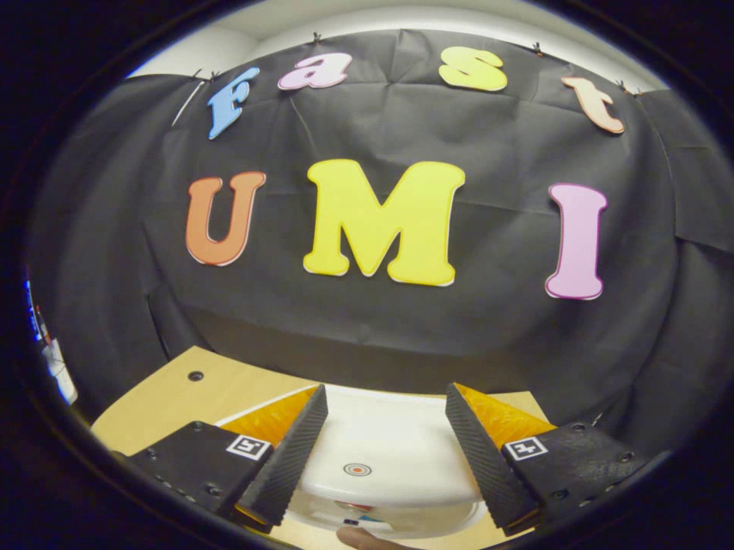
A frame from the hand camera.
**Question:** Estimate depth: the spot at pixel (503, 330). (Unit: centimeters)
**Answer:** It's about 49.6 cm away.

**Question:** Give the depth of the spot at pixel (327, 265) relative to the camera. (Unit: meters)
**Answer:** 0.573 m, roughly.

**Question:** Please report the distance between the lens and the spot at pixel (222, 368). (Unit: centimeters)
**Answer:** Roughly 62.7 cm from the viewpoint.

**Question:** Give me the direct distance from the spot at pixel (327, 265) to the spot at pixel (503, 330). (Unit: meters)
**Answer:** I get 0.455 m.

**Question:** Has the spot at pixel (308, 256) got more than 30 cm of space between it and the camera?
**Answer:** yes

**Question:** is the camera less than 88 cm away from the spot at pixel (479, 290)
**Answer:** yes

